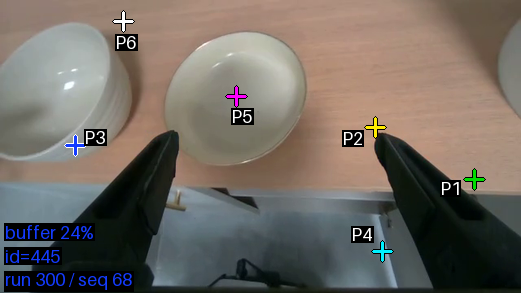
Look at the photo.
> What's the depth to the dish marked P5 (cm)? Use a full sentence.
Relative to the camera, the dish marked P5 sits at a depth of 30.4 cm.
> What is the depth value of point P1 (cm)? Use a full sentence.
Point P1 is at a depth of 21.6 cm.
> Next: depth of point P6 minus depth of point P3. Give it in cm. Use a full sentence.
The difference in camera distance, point P6 minus point P3, is 15.7 cm.
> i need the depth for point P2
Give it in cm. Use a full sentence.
Point P2 lies at roughly 25.3 cm from the camera.
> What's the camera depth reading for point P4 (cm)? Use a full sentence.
The camera is separated from point P4 by 87.8 cm.
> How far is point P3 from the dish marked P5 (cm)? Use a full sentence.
From point P3 to the dish marked P5 it is 16.9 cm.
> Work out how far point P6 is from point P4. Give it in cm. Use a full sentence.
In the real scene, point P6 and point P4 are separated by 94.2 cm, point to point.
